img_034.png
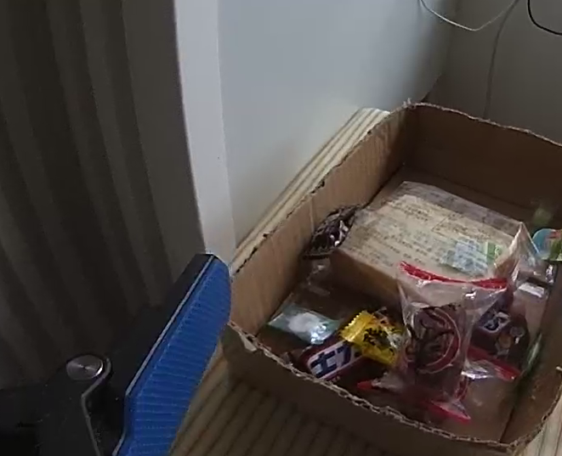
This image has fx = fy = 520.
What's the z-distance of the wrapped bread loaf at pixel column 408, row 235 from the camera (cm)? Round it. 31 cm.
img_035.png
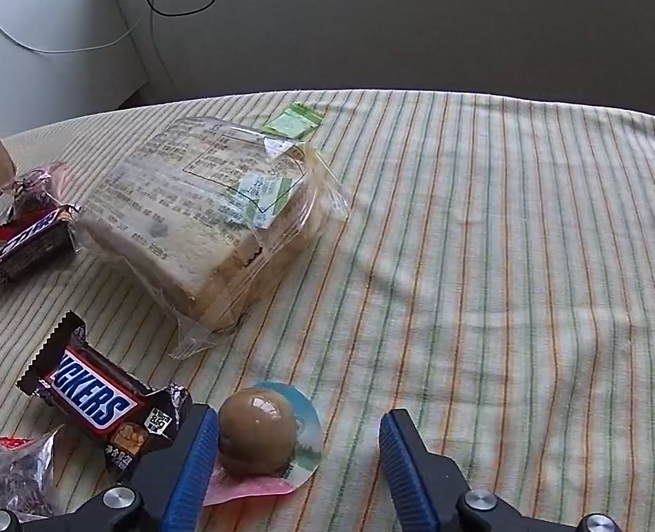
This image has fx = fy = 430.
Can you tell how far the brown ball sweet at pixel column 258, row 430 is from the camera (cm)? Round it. 12 cm.
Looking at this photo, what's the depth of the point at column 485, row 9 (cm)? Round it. 51 cm.
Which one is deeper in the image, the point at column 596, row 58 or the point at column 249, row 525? The point at column 596, row 58.
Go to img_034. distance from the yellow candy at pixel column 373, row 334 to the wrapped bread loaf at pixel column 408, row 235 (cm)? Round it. 7 cm.
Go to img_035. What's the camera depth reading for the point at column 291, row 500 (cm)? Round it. 11 cm.
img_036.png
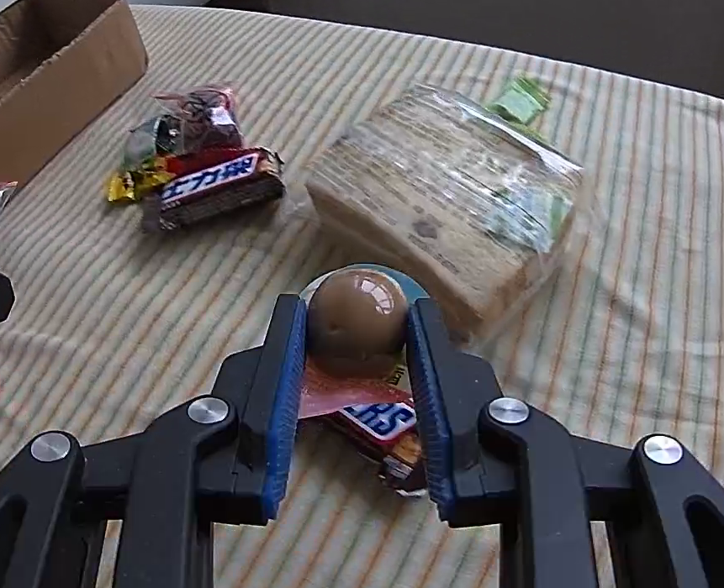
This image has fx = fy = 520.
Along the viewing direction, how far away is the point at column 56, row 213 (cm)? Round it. 27 cm.
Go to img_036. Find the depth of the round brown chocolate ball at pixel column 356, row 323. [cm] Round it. 12 cm.
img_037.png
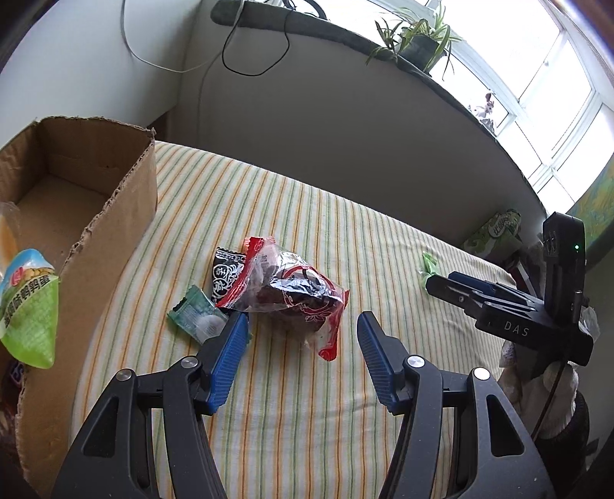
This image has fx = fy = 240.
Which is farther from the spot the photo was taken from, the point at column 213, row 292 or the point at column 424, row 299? The point at column 424, row 299.
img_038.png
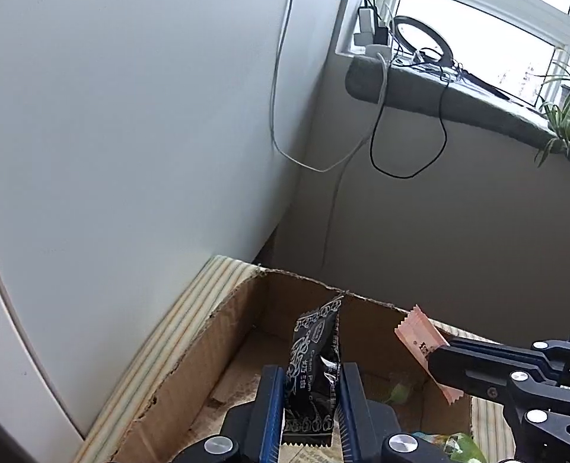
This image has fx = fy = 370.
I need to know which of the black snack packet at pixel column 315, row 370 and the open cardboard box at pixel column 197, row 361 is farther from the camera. The open cardboard box.
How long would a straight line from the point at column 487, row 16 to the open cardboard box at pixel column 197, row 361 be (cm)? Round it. 145 cm.
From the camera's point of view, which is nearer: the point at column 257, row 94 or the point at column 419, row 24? The point at column 257, row 94.
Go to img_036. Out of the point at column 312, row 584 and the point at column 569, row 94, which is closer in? The point at column 312, row 584.
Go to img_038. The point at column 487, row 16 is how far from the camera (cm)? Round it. 103 cm.
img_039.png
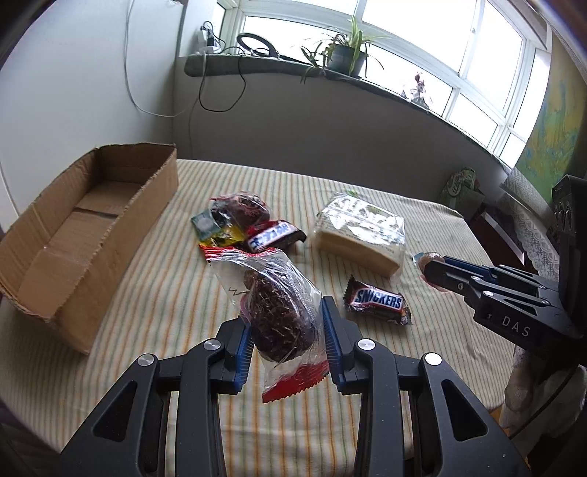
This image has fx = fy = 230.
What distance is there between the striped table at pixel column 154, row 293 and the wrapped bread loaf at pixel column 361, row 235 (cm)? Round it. 22 cm.
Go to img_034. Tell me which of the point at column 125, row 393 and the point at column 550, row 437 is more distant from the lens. The point at column 550, row 437.
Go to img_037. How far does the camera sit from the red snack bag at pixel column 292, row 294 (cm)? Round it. 12 cm.
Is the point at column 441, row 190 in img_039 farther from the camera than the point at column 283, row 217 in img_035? Yep.
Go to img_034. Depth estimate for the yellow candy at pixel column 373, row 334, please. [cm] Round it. 28 cm.
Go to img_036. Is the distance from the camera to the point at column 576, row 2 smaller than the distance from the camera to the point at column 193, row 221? Nope.
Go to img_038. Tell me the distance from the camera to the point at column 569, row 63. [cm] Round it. 97 cm.
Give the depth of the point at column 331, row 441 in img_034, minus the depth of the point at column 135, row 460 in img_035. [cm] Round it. 15 cm.
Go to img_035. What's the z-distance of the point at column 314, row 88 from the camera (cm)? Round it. 68 cm.
